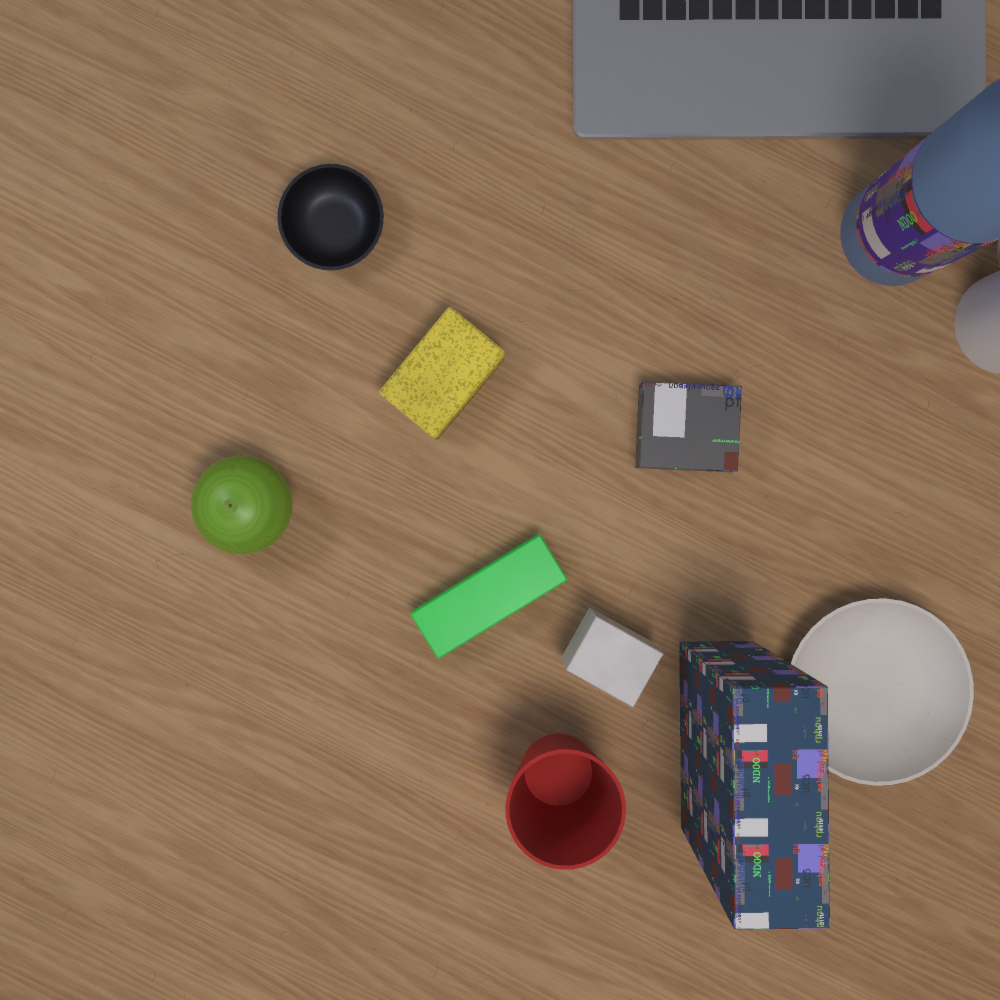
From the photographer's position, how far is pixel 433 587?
88.7cm

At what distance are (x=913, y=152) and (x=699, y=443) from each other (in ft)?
0.86

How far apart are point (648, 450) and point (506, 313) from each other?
6.50 inches

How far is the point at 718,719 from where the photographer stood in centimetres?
72.7

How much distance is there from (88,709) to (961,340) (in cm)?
78.9

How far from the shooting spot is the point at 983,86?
2.851ft

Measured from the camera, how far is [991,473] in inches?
34.83

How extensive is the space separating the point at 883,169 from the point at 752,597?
14.67 inches

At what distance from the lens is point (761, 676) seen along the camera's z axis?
0.72m

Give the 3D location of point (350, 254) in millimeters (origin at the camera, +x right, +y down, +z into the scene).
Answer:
(-123, -203, 875)

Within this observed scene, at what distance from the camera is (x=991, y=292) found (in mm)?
822

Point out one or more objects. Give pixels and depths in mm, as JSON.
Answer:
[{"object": "box", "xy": [611, 657], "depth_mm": 823}]

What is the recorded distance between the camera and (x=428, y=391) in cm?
85.0

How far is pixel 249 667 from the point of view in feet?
2.91

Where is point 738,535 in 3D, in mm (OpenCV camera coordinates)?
(199, 30, 886)
